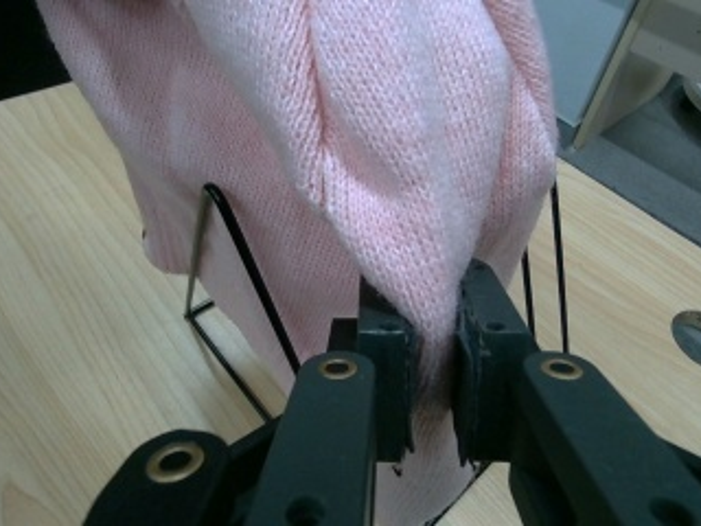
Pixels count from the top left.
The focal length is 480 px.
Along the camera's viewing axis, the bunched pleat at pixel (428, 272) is 8.5cm out.
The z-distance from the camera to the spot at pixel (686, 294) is 34.1cm.
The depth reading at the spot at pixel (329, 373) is 6.9cm.
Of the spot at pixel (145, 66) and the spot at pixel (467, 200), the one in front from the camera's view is the spot at pixel (467, 200).
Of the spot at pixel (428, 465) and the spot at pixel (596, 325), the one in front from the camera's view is the spot at pixel (428, 465).
